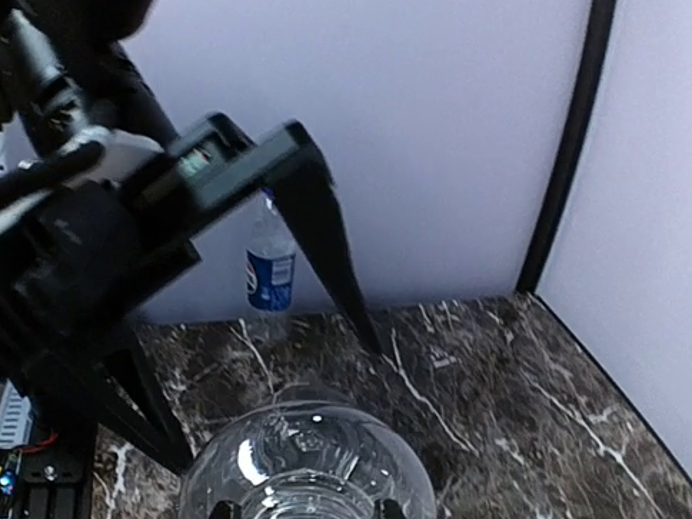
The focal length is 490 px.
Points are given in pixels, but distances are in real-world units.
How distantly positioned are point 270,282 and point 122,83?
433 millimetres

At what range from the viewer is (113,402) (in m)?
0.167

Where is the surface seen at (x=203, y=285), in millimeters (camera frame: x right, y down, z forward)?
(-204, 37, 682)

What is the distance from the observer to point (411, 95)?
635mm

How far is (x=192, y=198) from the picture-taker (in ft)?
0.479

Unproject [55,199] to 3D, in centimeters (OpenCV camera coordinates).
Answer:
(-6.0, -1.3, 8.8)

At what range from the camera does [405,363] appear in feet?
2.117

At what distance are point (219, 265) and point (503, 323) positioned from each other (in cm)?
44.7

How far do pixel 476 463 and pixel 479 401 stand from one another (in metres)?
0.105

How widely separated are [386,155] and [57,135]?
54.9cm

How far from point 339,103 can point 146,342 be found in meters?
0.404

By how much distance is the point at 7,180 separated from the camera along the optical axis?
76 mm

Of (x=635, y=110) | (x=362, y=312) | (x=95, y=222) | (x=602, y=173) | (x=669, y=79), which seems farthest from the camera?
(x=602, y=173)

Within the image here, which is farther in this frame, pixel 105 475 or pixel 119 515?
pixel 105 475

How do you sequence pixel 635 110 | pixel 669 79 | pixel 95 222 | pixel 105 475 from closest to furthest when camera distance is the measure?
pixel 95 222, pixel 105 475, pixel 669 79, pixel 635 110

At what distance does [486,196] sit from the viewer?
765mm

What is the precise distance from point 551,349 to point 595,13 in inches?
21.00

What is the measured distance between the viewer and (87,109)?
0.512ft

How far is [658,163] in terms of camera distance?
59.7cm

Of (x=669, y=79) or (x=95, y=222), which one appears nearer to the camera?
(x=95, y=222)

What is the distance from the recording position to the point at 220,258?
670mm

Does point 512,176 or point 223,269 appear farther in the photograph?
point 512,176

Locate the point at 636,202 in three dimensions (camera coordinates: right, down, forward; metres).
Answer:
(0.436, -0.087, 0.644)
